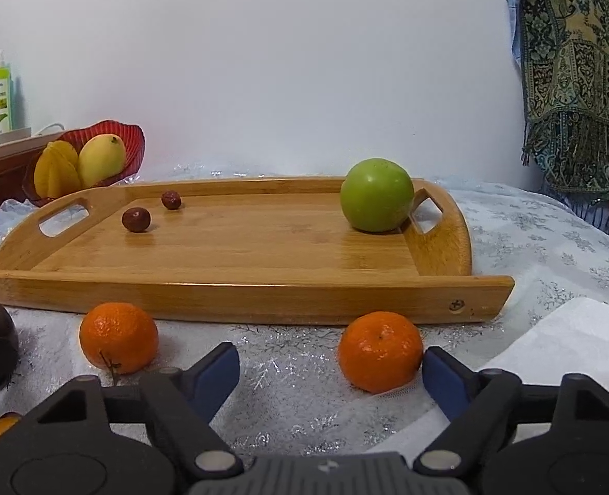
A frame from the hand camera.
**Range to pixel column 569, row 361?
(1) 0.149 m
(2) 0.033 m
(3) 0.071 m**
1

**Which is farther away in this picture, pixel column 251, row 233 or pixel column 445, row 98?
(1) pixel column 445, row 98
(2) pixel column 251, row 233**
1

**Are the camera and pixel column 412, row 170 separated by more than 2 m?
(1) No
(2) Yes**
1

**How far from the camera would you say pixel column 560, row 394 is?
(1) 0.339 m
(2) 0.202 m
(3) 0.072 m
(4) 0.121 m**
3

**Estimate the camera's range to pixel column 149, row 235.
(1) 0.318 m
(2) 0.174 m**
1

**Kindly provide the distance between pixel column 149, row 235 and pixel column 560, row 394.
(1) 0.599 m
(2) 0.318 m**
2

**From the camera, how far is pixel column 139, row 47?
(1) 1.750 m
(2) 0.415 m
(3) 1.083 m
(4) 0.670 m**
4

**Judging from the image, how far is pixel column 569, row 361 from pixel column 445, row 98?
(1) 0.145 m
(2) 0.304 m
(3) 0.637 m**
3

